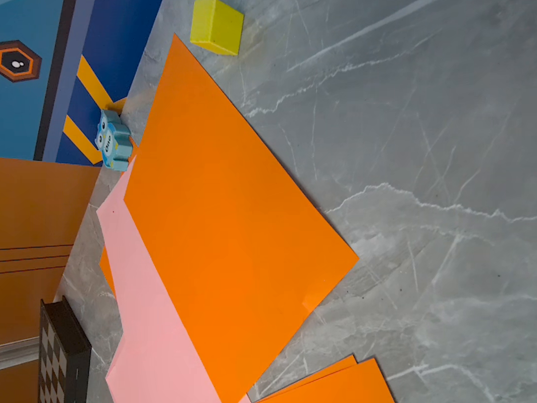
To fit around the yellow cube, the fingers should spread 3.9 centimeters.
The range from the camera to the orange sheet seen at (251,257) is 29.0 centimeters.
